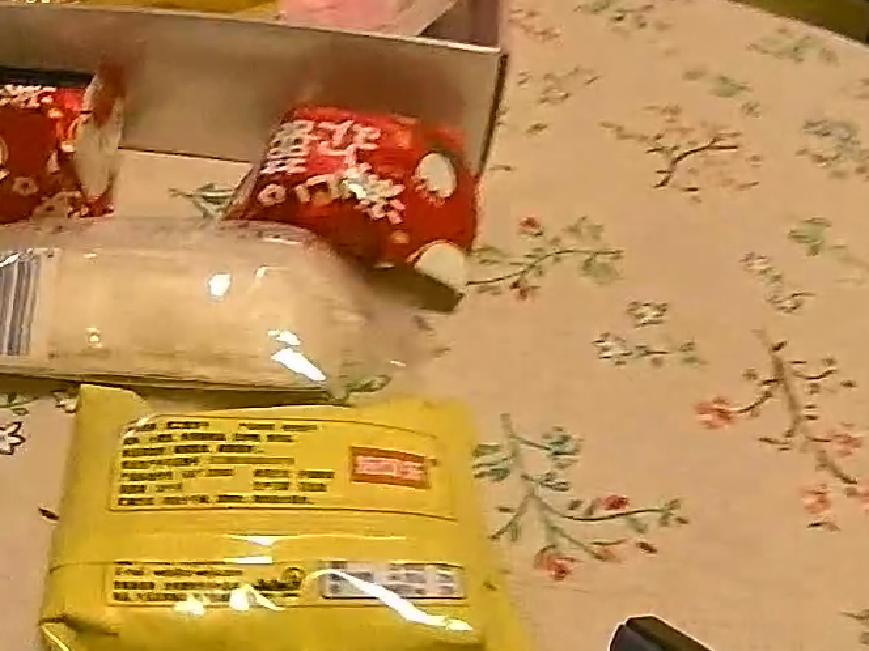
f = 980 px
To keep a tool well away from the red pack near (384, 187), on which side of the yellow snack packet near (224, 541) should it wait, left or right in the image? left
To drag the yellow snack packet near (224, 541) away from the centre of the photo, which way should it be pulled, right or left? left
From the camera's own point of view, is the red foil packet near (42, 152) toward its right or left? left
Suppose a haze effect is added that grows stronger toward the top of the picture; which of the yellow snack packet near (224, 541) or the red foil packet near (42, 152) looks hazier? the red foil packet
